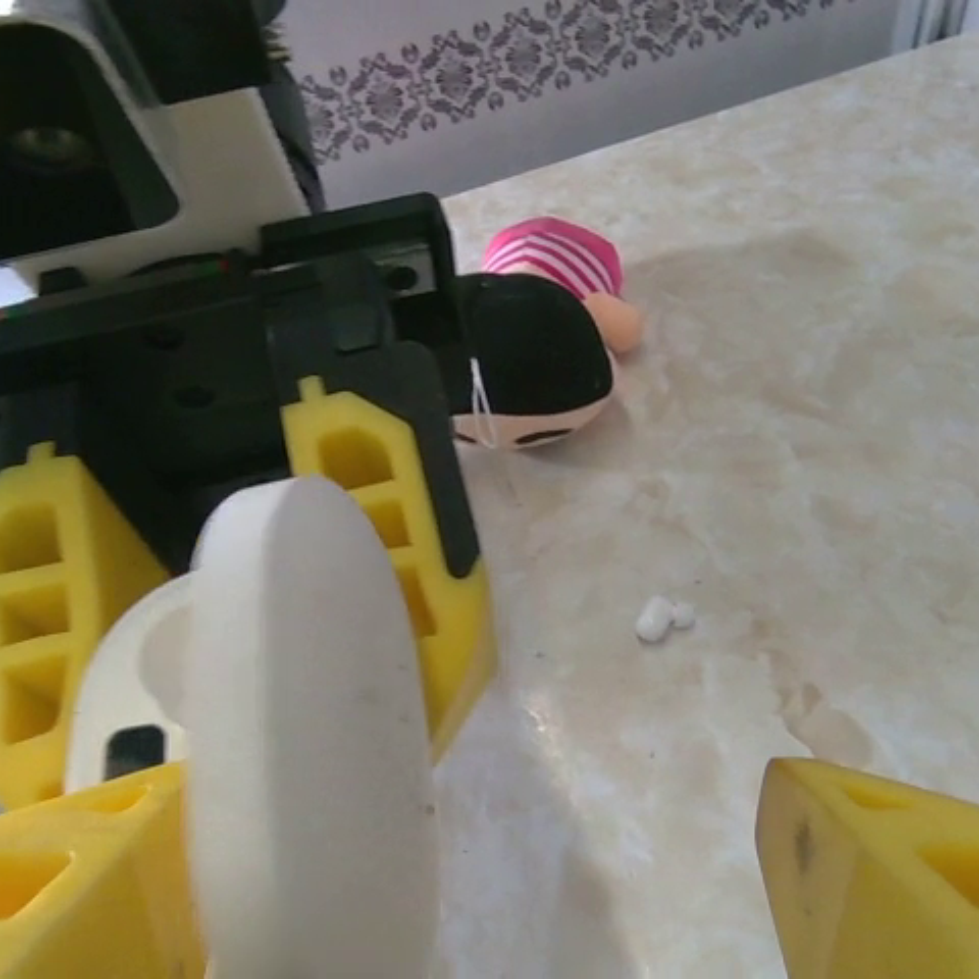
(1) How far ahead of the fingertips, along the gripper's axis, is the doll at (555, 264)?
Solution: Roughly 40.6cm
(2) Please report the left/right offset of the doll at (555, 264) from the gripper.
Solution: Right 3.9cm
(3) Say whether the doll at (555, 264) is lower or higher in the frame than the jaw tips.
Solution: Higher
